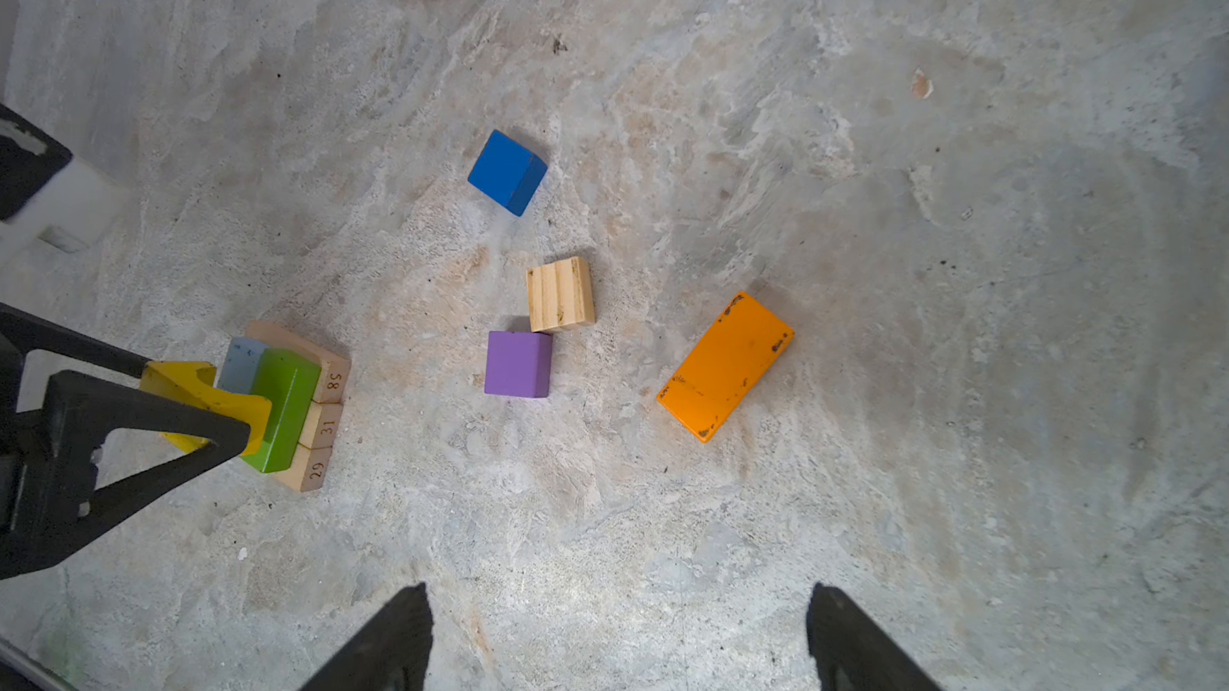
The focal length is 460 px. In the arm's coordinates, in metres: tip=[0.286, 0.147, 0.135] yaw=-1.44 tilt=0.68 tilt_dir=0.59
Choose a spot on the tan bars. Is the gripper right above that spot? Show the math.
Tan bars: at (328, 405)
Spot straight below the gripper: (703, 504)
Gap right in the picture ~ -0.216 m
Gap up in the picture ~ 0.045 m
Picture right, in the arm's axes = (cos(yaw), sin(yaw)) = (cos(-1.44), sin(-1.44)) = (0.130, -0.991)
Picture up, in the arm's axes = (-sin(yaw), cos(yaw)) = (0.991, 0.130)
Move = gap right * picture right + gap up * picture up = -0.216 * (0.130, -0.991) + 0.045 * (0.991, 0.130) = (0.017, 0.220) m
Goal = tip + move = (0.286, 0.147) + (0.017, 0.220) = (0.303, 0.367) m
Length of the move = sqrt(0.017**2 + 0.220**2) = 0.221 m
Lined up (within 0.02 m)? 0.221 >= 0.02, so no
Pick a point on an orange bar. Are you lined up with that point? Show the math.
Orange bar: at (725, 366)
Spot straight below the gripper: (703, 504)
Gap right in the picture ~ 0.014 m
Gap up in the picture ~ 0.057 m
Picture right, in the arm's axes = (cos(yaw), sin(yaw)) = (cos(-1.44), sin(-1.44)) = (0.130, -0.991)
Picture up, in the arm's axes = (-sin(yaw), cos(yaw)) = (0.991, 0.130)
Move = gap right * picture right + gap up * picture up = 0.014 * (0.130, -0.991) + 0.057 * (0.991, 0.130) = (0.058, -0.006) m
Goal = tip + move = (0.286, 0.147) + (0.058, -0.006) = (0.344, 0.141) m
Length of the move = sqrt(0.058**2 + (-0.006)**2) = 0.058 m
Lined up (within 0.02 m)? 0.058 >= 0.02, so no
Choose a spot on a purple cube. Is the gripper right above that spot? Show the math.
Purple cube: at (518, 364)
Spot straight below the gripper: (703, 504)
Gap right in the picture ~ -0.086 m
Gap up in the picture ~ 0.062 m
Picture right, in the arm's axes = (cos(yaw), sin(yaw)) = (cos(-1.44), sin(-1.44)) = (0.130, -0.991)
Picture up, in the arm's axes = (-sin(yaw), cos(yaw)) = (0.991, 0.130)
Move = gap right * picture right + gap up * picture up = -0.086 * (0.130, -0.991) + 0.062 * (0.991, 0.130) = (0.050, 0.093) m
Goal = tip + move = (0.286, 0.147) + (0.050, 0.093) = (0.336, 0.240) m
Length of the move = sqrt(0.050**2 + 0.093**2) = 0.106 m
Lined up (within 0.02 m)? 0.106 >= 0.02, so no
